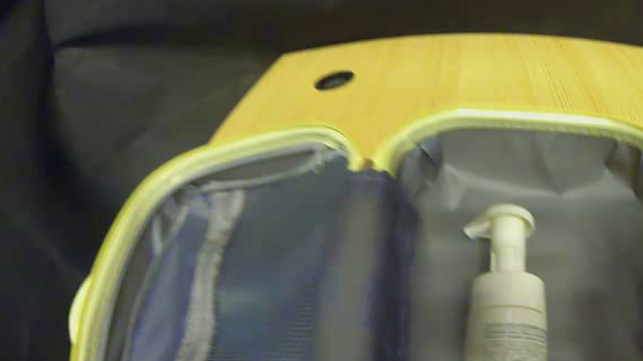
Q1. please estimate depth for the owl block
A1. The camera can't see the owl block from here.

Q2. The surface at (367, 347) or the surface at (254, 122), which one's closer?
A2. Should be the surface at (367, 347).

